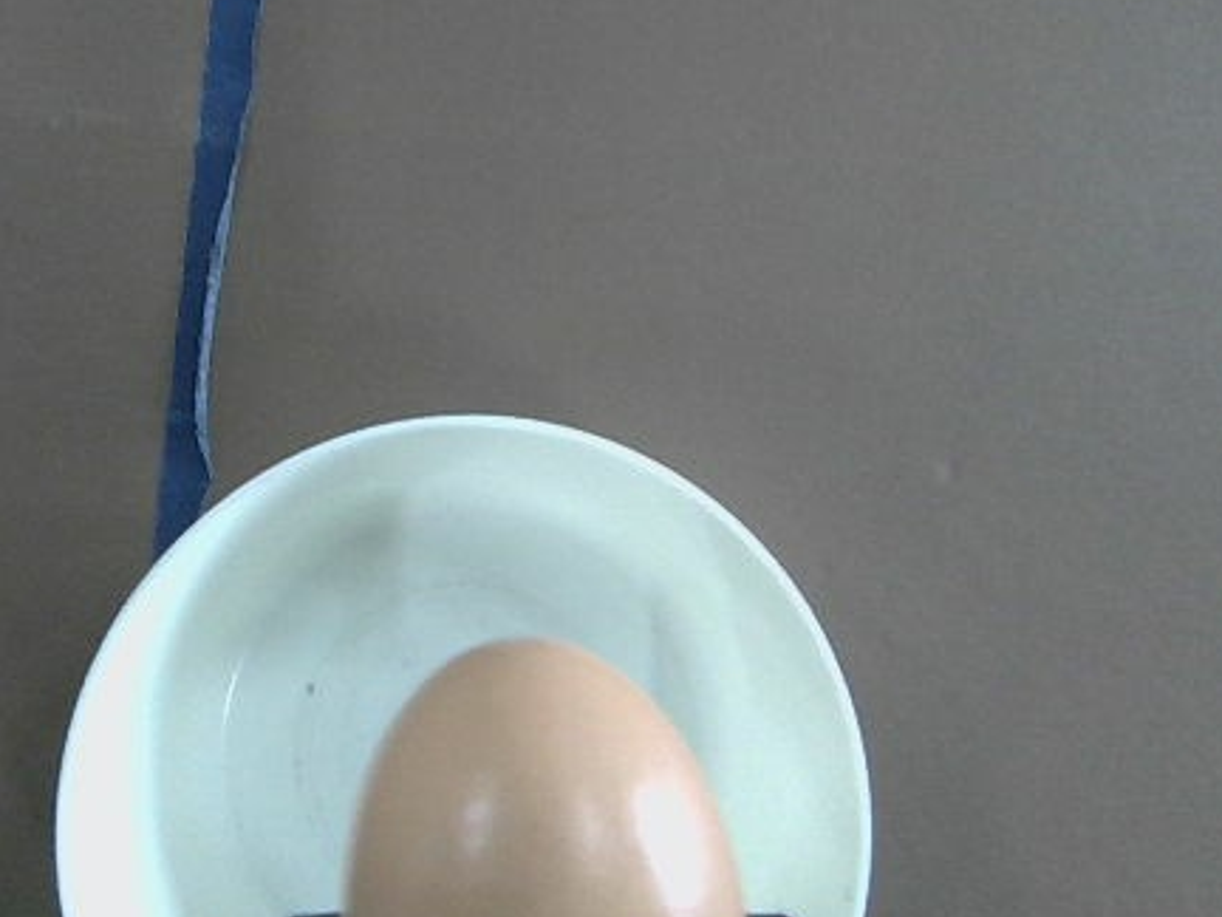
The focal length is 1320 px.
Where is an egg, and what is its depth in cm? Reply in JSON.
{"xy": [538, 810], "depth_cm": 16.7}
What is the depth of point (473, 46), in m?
0.26
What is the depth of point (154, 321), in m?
0.25
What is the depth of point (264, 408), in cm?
25.0
